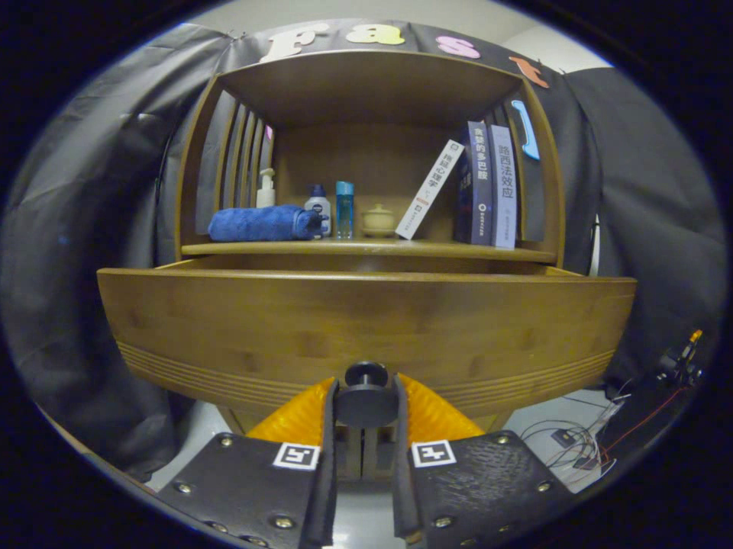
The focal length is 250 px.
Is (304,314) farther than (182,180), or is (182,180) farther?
(182,180)

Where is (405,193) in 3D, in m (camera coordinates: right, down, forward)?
(0.095, -0.234, 0.591)

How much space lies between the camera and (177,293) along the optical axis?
0.150 m

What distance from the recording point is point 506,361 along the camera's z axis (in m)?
0.154

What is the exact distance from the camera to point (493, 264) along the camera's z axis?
325 mm

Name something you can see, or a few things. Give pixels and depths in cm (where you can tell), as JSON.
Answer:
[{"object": "small lidded jar", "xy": [378, 220], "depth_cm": 49.7}, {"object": "small white bottle", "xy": [317, 204]}, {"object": "leaning book", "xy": [431, 191], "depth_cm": 41.9}, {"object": "wooden drawer", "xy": [363, 328], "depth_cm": 15.2}, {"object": "rolled blue towel", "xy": [264, 223], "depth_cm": 33.0}, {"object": "tabletop", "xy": [363, 248], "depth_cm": 27.8}]

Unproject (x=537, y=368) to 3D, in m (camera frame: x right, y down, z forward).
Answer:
(0.139, 0.086, 0.153)

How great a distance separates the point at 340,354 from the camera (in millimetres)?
155

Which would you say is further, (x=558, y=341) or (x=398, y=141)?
(x=398, y=141)

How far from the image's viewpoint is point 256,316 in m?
0.152

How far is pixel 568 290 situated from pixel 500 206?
9.55 inches

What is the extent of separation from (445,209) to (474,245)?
0.917 feet

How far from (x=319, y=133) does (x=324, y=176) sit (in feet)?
0.496

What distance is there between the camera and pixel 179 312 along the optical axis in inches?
5.96

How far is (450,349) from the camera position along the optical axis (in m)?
0.154

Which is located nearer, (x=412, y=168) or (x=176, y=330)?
(x=176, y=330)

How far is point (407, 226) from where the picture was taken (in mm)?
444

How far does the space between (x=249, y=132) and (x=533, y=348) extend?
0.639 meters
